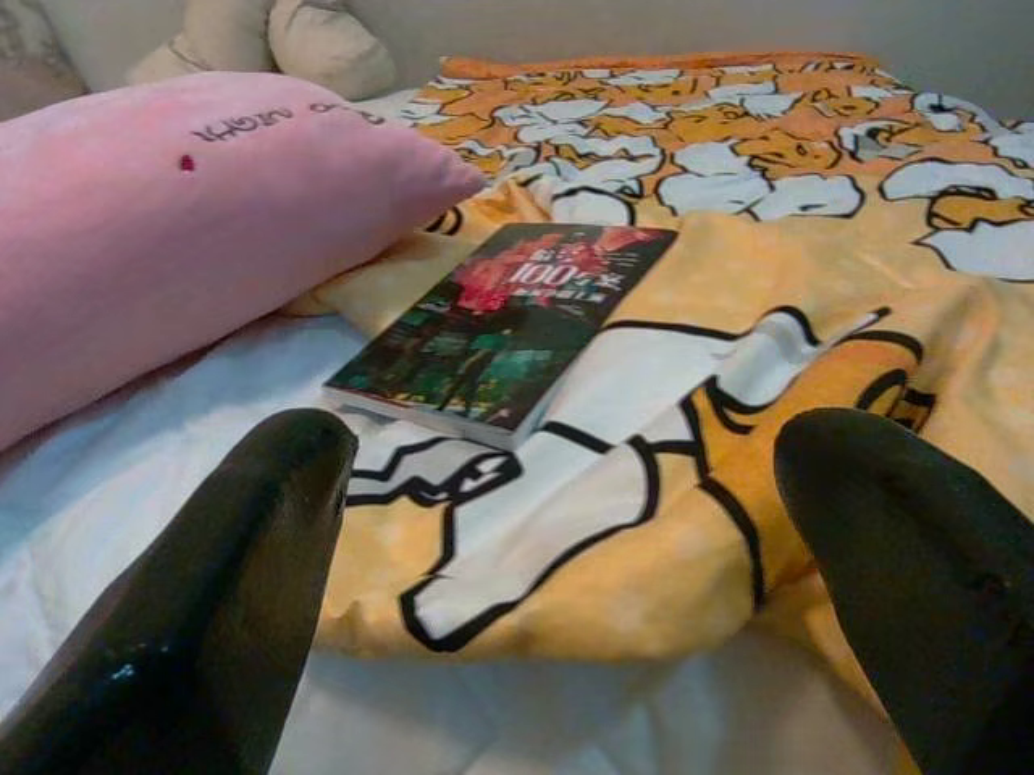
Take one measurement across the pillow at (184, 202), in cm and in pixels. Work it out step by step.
True size ≈ 14.8 cm
Edges: (127, 89), (245, 321)
Size in pixels = sqrt((245 - 127)^2 + (321 - 89)^2) = 260 px
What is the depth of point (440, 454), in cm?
30.6
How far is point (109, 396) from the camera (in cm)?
38.5
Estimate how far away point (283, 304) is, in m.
0.42
